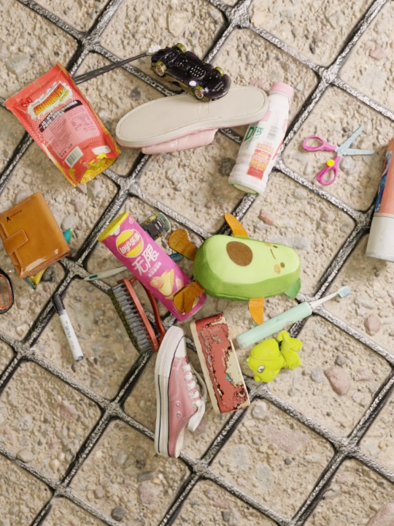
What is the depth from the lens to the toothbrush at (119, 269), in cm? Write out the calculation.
Edges: (84, 278), (182, 255)
True size across the view ≈ 18.5 cm
Apparent size = sqrt((182 - 84)^2 + (278 - 255)^2) = 101 px
Focal length ≈ 670 px
Depth = focal length * true size / apparent size = 670 * 18.5 / 101 = 122.7 cm
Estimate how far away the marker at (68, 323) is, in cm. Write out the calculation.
Edges: (55, 294), (80, 360)
True size across the view ≈ 13.1 cm
Apparent size = sqrt((80 - 55)^2 + (360 - 294)^2) = 71 px
Depth = focal length * true size / apparent size = 670 * 13.1 / 71 = 123.6 cm
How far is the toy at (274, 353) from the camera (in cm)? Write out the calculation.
Edges: (249, 368), (301, 342)
True size across the view ≈ 10.6 cm
Apparent size = sqrt((301 - 249)^2 + (368 - 342)^2) = 58 px
Depth = focal length * true size / apparent size = 670 * 10.6 / 58 = 122.4 cm
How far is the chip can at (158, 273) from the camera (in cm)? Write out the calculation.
Edges: (110, 222), (196, 311)
True size across the view ≈ 21.8 cm
Apparent size = sqrt((196 - 110)^2 + (311 - 222)^2) = 124 px
Depth = focal length * true size / apparent size = 670 * 21.8 / 124 = 117.8 cm
